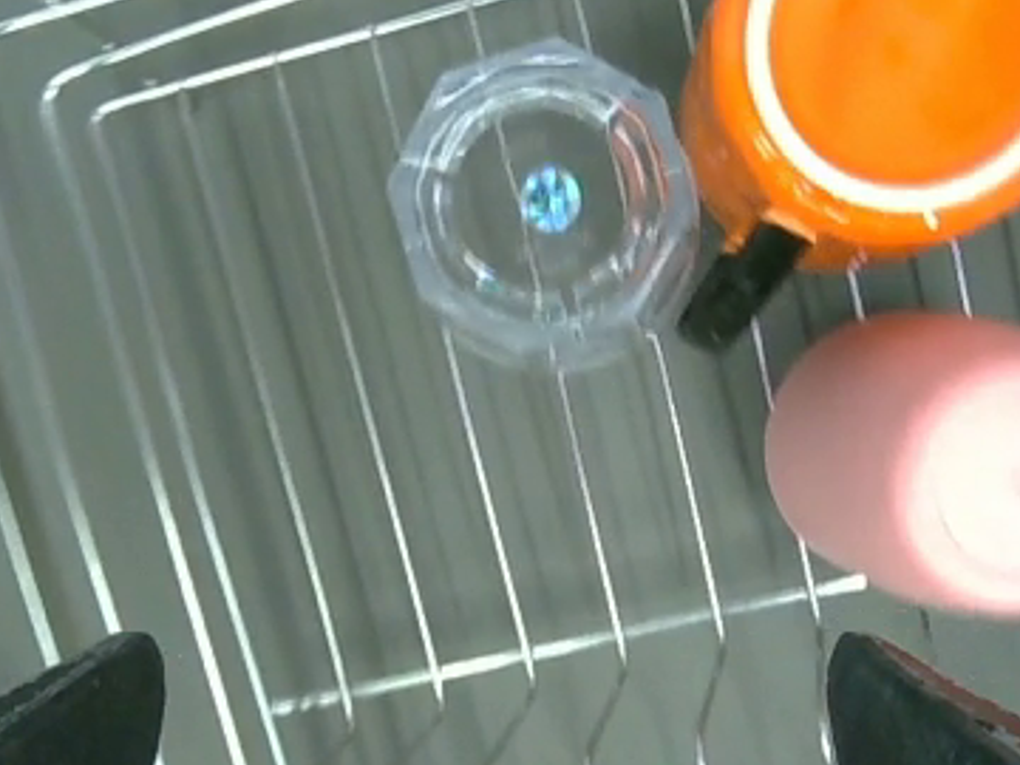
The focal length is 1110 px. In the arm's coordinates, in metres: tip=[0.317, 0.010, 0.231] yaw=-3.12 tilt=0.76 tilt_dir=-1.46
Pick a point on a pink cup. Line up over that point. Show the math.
Pink cup: pixel (967, 466)
Spot straight below the gripper: (557, 489)
Gap right in the image ~ 0.087 m
Gap up in the image ~ 0.020 m
Image right, in the arm's axes = (cos(yaw), sin(yaw)) = (cos(-3.12), sin(-3.12)) = (-1.000, -0.022)
Image up, in the arm's axes = (-sin(yaw), cos(yaw)) = (0.022, -1.000)
Move = gap right * image right + gap up * image up = 0.087 * (-1.000, -0.022) + 0.020 * (0.022, -1.000) = (-0.087, -0.022) m
Goal = tip + move = (0.317, 0.010) + (-0.087, -0.022) = (0.230, -0.012) m
Length of the move = sqrt((-0.087)**2 + (-0.022)**2) = 0.090 m
Lined up already (within 0.02 m)? 0.090 >= 0.02, so no
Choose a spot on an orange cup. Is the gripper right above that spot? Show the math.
Orange cup: pixel (905, 43)
Spot straight below the gripper: (557, 489)
Gap right in the image ~ 0.076 m
Gap up in the image ~ 0.107 m
Image right, in the arm's axes = (cos(yaw), sin(yaw)) = (cos(-3.12), sin(-3.12)) = (-1.000, -0.022)
Image up, in the arm's axes = (-sin(yaw), cos(yaw)) = (0.022, -1.000)
Move = gap right * image right + gap up * image up = 0.076 * (-1.000, -0.022) + 0.107 * (0.022, -1.000) = (-0.074, -0.109) m
Goal = tip + move = (0.317, 0.010) + (-0.074, -0.109) = (0.243, -0.099) m
Length of the move = sqrt((-0.074)**2 + (-0.109)**2) = 0.132 m
Lined up (within 0.02 m)? 0.132 >= 0.02, so no
